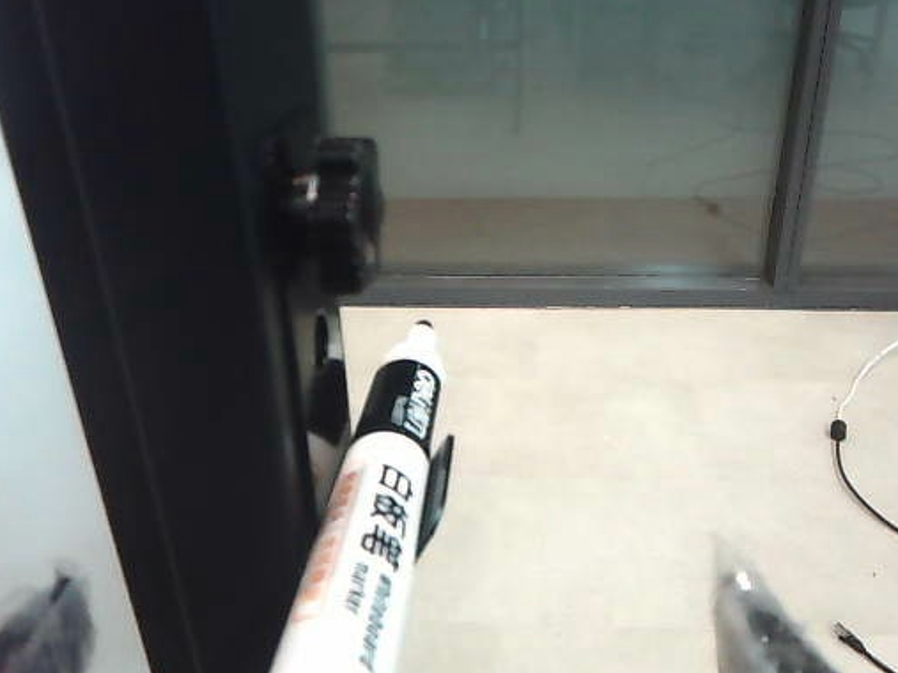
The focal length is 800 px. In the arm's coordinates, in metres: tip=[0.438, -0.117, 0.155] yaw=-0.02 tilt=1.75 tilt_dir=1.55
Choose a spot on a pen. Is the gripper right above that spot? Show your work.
Pen: at (365, 548)
Going straight down, the gripper lands at: (400, 658)
Offset right in the image ≈ -0.007 m
Offset up in the image ≈ 0.017 m
Image right, in the arm's axes = (cos(yaw), sin(yaw)) = (cos(-0.02), sin(-0.02)) = (1.000, -0.020)
Image up, in the arm's axes = (-sin(yaw), cos(yaw)) = (0.020, 1.000)
Move = offset right · image right + offset up · image up = -0.007 · (1.000, -0.020) + 0.017 · (0.020, 1.000) = (-0.007, 0.017) m
New position = tip + move = (0.438, -0.117) + (-0.007, 0.017) = (0.431, -0.100) m
Length of the move = √((-0.007)² + 0.017²) = 0.018 m
Lined up (within 0.02 m)? 0.018 < 0.02, so yes
